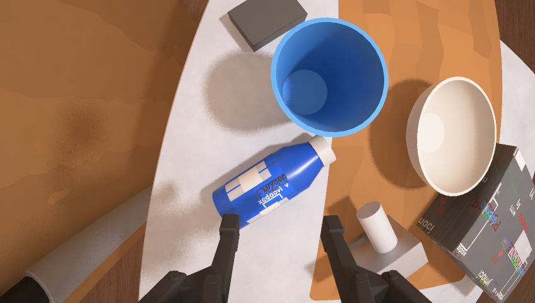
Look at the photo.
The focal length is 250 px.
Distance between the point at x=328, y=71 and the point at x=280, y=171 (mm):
100
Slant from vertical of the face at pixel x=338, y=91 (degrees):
6
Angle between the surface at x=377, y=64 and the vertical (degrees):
6
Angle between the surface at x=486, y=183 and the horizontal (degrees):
90
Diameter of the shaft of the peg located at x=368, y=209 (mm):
25
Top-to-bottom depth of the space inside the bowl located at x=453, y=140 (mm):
57
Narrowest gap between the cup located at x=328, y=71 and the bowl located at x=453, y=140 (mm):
64
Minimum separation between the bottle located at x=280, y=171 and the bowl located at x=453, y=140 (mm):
72
